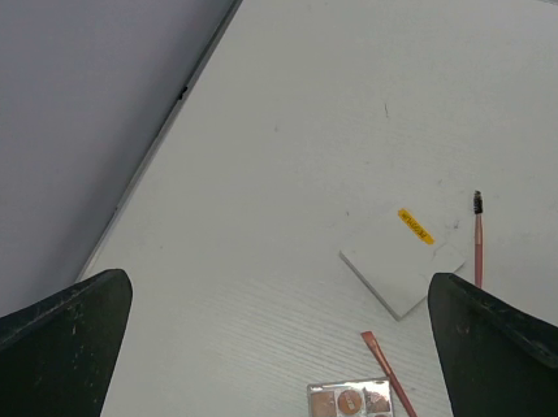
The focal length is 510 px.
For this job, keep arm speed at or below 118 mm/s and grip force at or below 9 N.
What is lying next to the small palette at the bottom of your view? A brush with a reddish-pink handle is lying next to the palette.
Say whether the white card at (403,259) is located less than 200mm from the camera that shot this. True or false? False
I'd like the distance from the camera to the surface at (284,269). Give it in mm. A rough figure will do. 438mm
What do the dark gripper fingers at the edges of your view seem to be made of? Black plastic or rubber
Ranking the surface at (518,283) and the surface at (38,394) by distance from the camera, which comes out farther? The surface at (518,283)
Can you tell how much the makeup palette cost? No, I can't tell its price from the photo.
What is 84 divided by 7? It's 12
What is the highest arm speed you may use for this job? The arm speed may be at most 118 mm/s.
Tell me how far it is between the white card at (403,259) and the surface at (276,238). Give it in mm. A rough figure will do. 112mm
